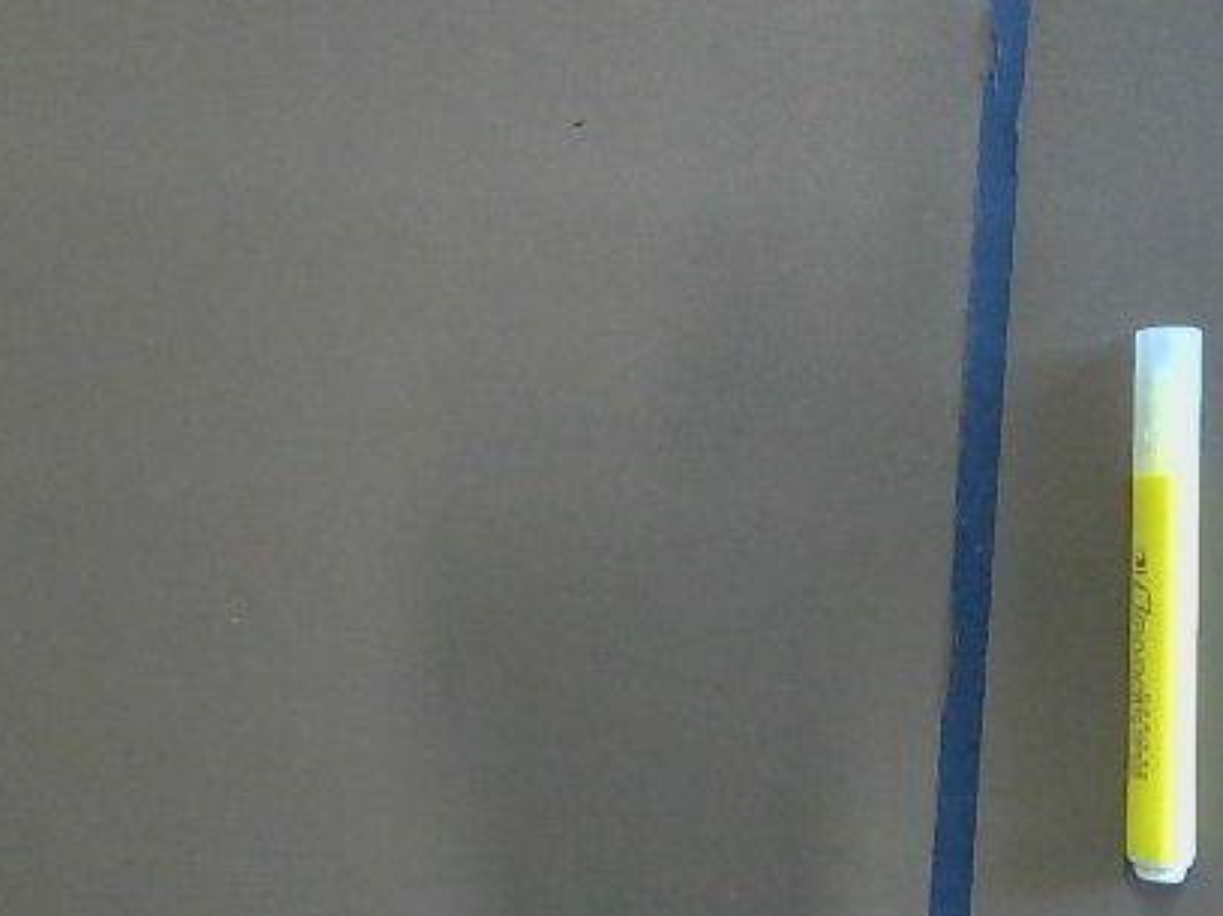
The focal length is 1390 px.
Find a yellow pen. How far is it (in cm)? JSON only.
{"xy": [1164, 542], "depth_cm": 33.0}
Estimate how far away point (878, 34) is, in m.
0.354
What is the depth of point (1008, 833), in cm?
34.8
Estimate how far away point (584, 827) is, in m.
0.364
